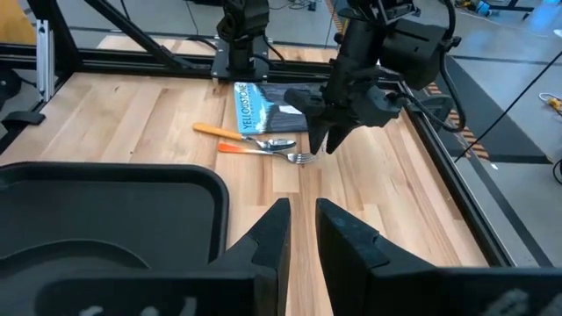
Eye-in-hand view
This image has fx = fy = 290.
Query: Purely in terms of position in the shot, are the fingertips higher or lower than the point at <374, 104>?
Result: lower
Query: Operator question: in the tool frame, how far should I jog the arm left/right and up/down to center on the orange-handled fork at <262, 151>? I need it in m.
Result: 0.038 left, 0.107 down
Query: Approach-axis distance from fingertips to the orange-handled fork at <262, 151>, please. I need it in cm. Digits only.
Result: 37.9
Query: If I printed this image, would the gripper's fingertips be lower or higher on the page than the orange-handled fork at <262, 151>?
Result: lower
